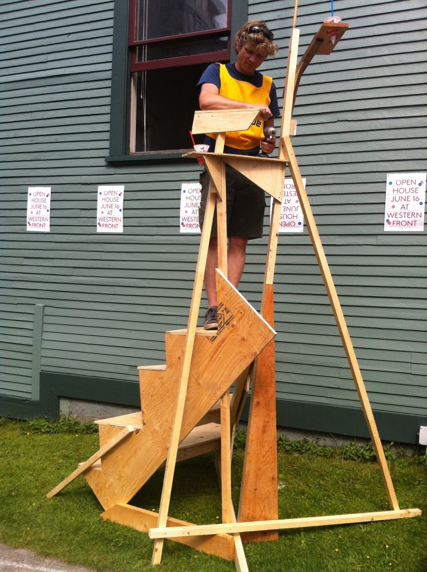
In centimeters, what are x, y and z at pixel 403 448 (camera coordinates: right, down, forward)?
(137, 117, 368)

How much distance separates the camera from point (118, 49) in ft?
15.6

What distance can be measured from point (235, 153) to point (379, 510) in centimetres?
218

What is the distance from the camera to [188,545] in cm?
257

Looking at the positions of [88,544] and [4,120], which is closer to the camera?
[88,544]

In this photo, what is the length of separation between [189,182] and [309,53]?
1896mm

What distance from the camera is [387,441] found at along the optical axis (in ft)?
12.2

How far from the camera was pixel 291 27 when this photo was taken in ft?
13.4

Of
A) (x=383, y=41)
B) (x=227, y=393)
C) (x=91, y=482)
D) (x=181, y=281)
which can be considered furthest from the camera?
(x=181, y=281)

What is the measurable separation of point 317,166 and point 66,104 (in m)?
2.60

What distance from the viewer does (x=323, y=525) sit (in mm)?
2646

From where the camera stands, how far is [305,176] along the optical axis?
4.03 meters

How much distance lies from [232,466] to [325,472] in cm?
65

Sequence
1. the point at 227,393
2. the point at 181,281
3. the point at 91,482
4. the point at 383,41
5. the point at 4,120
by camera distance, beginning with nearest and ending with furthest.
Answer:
the point at 227,393 → the point at 91,482 → the point at 383,41 → the point at 181,281 → the point at 4,120

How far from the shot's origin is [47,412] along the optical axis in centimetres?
499

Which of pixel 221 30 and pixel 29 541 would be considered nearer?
pixel 29 541

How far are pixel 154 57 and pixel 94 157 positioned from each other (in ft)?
3.51

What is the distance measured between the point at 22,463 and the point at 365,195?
10.8ft

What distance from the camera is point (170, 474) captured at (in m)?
2.42

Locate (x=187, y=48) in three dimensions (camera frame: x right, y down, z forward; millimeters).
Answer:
(-233, -2125, 4582)

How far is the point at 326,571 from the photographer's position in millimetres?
2332

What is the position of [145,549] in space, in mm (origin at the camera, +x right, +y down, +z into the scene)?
(-343, 1322, 2566)

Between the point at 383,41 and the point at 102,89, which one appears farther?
the point at 102,89
